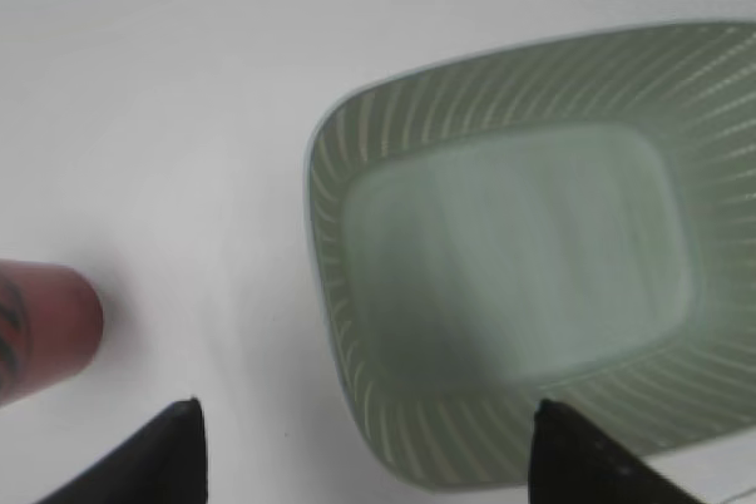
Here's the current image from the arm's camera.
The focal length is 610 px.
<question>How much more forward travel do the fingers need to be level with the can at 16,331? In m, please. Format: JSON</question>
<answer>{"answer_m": 0.096}</answer>
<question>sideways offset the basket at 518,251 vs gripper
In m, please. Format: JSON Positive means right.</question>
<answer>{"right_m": 0.077}</answer>
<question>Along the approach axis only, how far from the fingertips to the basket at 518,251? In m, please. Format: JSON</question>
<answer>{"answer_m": 0.195}</answer>
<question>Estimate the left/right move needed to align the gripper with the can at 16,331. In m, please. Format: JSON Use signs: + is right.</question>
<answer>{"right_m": -0.122}</answer>
